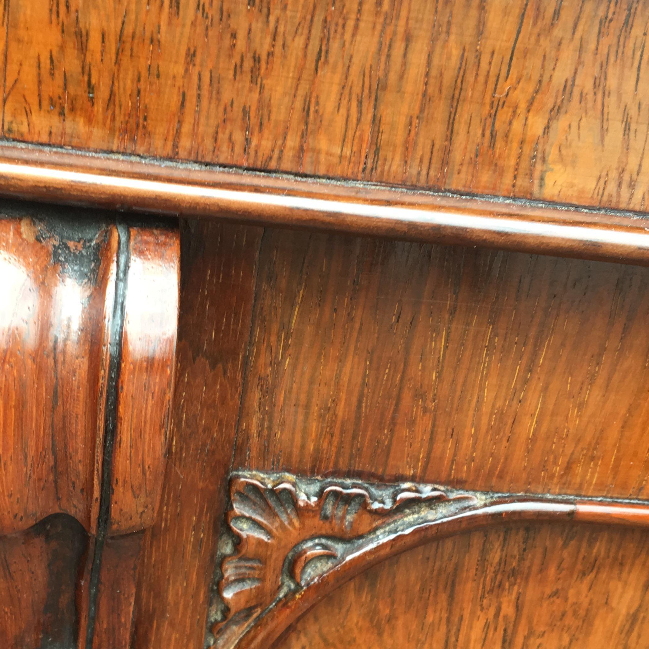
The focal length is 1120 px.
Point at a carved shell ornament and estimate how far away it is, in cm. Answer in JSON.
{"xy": [301, 539], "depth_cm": 26.0}
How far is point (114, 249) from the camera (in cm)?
21.1
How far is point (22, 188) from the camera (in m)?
0.21
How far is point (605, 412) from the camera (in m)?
0.26
